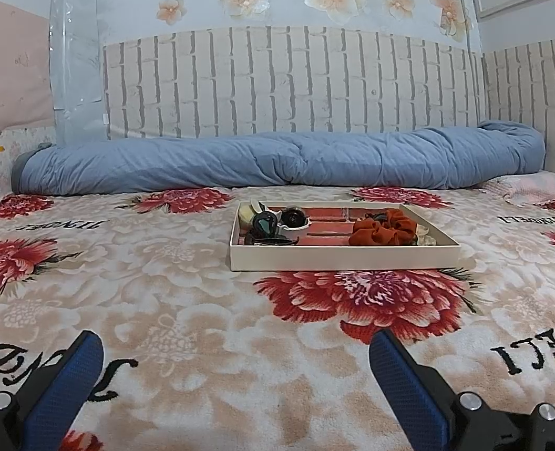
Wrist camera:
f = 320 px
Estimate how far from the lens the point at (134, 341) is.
25.5 centimeters
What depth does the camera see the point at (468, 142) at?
96.7 centimeters
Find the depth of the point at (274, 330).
28.9 centimeters
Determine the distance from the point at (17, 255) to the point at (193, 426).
45.6 centimeters
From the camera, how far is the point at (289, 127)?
133.9 centimeters
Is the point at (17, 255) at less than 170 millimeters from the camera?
no
